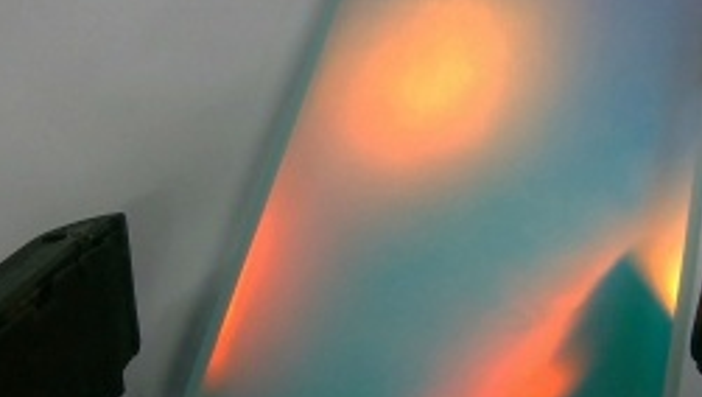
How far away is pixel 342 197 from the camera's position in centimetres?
11.4

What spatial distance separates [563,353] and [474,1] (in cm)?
7.4

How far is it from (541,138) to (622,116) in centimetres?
1.7

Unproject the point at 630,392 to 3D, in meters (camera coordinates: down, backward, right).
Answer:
(0.033, -0.102, 0.048)

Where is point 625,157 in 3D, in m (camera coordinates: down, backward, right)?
(-0.008, -0.117, 0.053)

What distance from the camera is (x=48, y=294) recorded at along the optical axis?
0.070m

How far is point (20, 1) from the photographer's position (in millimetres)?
129

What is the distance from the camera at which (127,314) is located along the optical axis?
86 millimetres

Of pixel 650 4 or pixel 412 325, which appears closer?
pixel 412 325

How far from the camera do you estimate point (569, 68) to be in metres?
0.124

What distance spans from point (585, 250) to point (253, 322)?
0.202 feet

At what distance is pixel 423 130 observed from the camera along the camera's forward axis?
119 millimetres

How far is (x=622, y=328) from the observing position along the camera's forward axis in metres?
0.106

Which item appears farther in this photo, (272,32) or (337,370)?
(272,32)

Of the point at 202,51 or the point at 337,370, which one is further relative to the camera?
the point at 202,51

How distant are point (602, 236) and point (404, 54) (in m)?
0.053

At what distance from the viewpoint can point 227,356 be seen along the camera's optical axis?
0.340 ft

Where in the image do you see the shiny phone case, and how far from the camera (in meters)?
(465, 233), 0.112 meters
